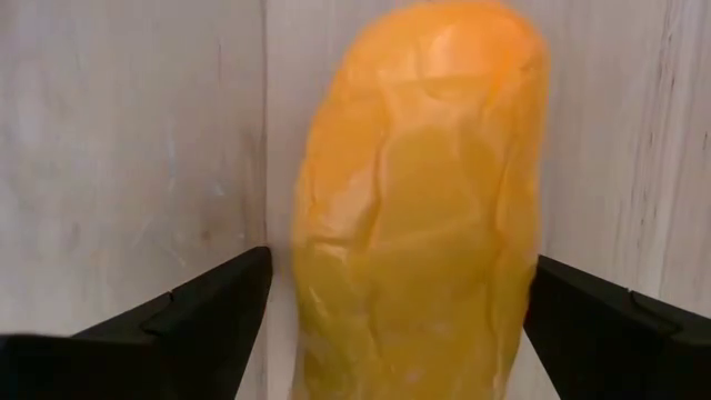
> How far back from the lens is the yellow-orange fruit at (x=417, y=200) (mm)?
77
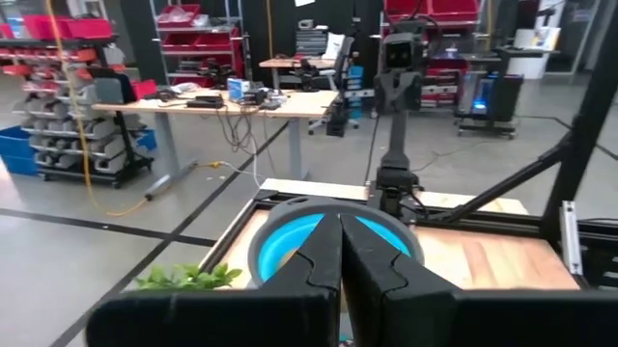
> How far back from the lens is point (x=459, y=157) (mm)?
3250
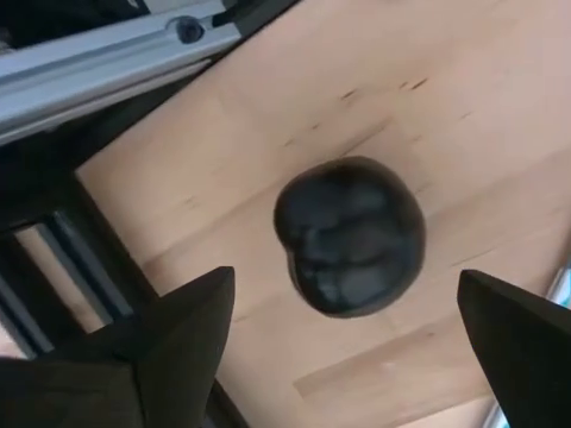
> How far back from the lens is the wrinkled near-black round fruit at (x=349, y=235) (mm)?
118
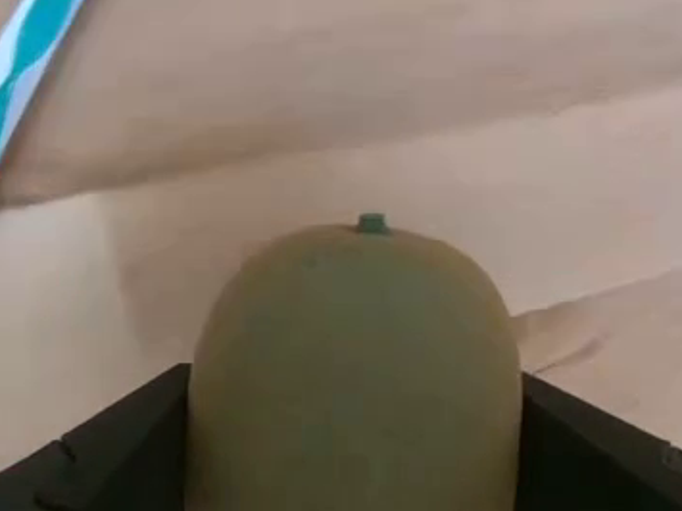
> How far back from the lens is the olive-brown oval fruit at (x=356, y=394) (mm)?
76
